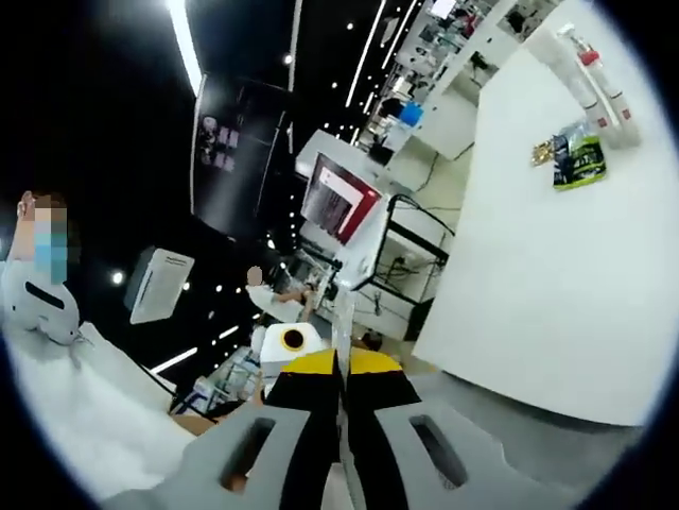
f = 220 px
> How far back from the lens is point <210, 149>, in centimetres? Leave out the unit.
59
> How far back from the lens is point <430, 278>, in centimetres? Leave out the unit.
196
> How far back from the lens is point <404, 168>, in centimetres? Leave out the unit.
347
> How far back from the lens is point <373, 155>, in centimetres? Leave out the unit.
359
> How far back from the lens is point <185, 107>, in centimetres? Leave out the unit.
146
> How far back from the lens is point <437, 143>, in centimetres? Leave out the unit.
259
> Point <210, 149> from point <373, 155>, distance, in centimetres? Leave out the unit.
341
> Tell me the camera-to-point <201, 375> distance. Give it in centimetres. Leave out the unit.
455
